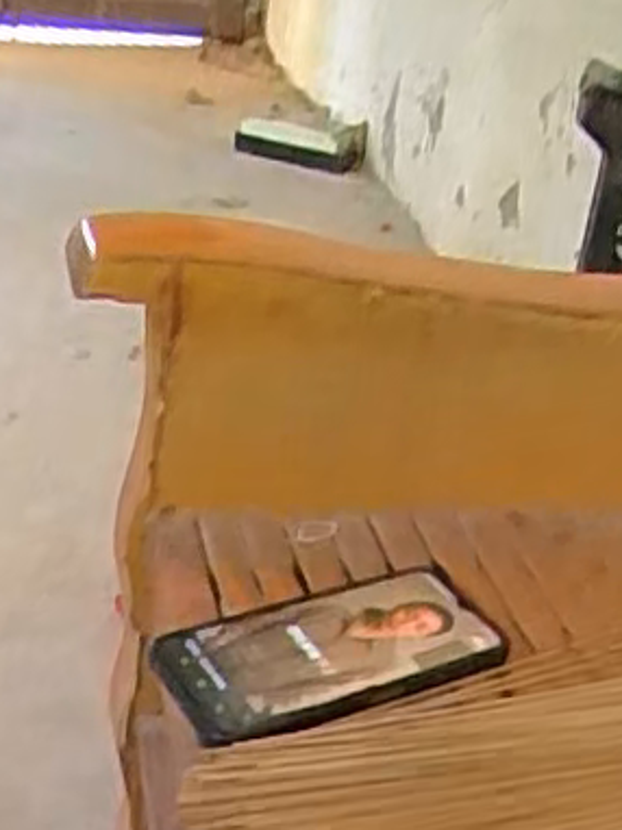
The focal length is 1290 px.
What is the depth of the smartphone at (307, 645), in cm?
61.7
